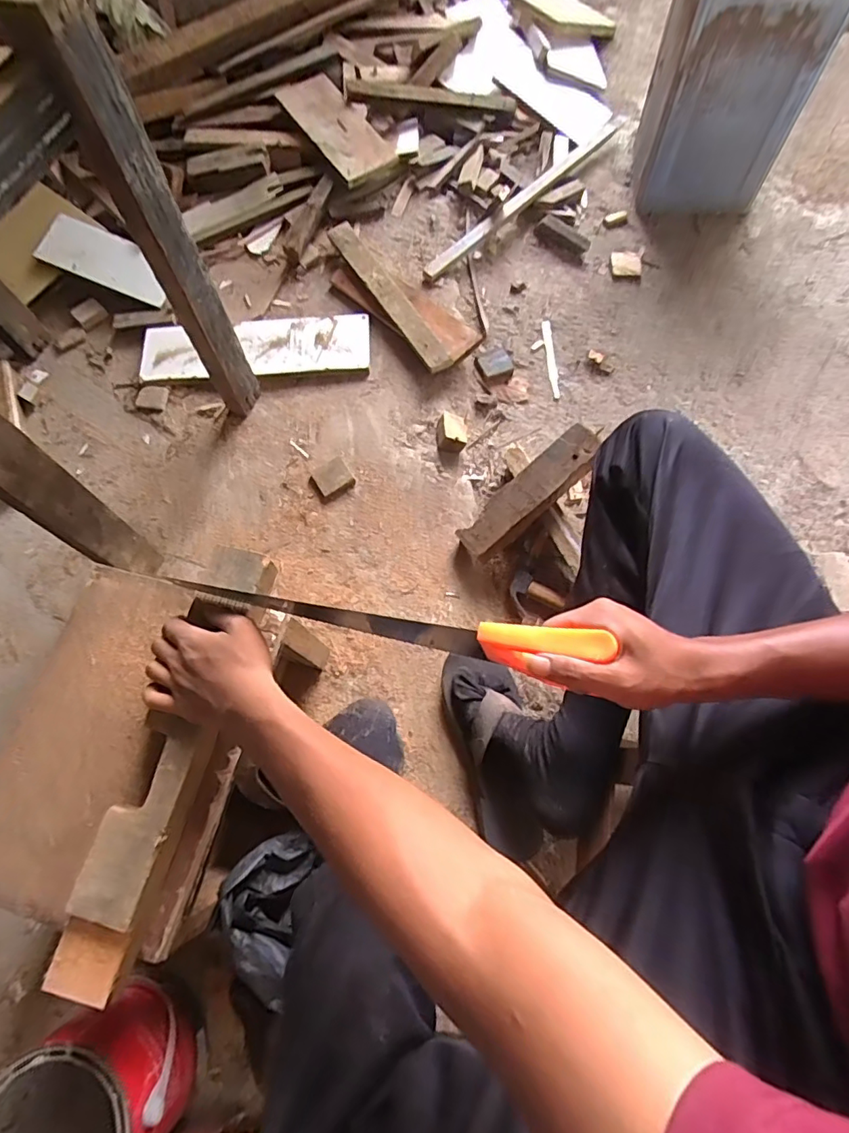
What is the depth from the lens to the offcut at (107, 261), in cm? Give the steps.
Edges: (35, 248), (166, 301)
True size parallel to the image plane: about 26.8 cm
Size in the image = sqrt((166 - 35)^2 + (301 - 248)^2) = 141 px
Focal length: about 520 px
Distance = focal length * true size / size in the image = 520 * 26.8 / 141 = 98.8 cm
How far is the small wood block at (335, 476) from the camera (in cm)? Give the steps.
Edges: (314, 489), (349, 468)
True size parallel to the image plane: about 6.6 cm
Size in the image = sqrt((349 - 314)^2 + (489 - 468)^2) = 41 px
Distance = focal length * true size / size in the image = 520 * 6.6 / 41 = 83.7 cm
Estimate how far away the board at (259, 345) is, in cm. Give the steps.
Edges: (141, 354), (369, 342)
True size parallel to the image plane: about 40.8 cm
Size in the image = sqrt((369 - 141)^2 + (354 - 342)^2) = 228 px
Distance = focal length * true size / size in the image = 520 * 40.8 / 228 = 93.1 cm
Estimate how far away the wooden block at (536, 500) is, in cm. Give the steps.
Edges: (466, 552), (595, 432)
True size parallel to the image plane: about 26.2 cm
Size in the image = sqrt((595 - 466)^2 + (552 - 432)^2) = 176 px
Distance = focal length * true size / size in the image = 520 * 26.2 / 176 = 77.4 cm
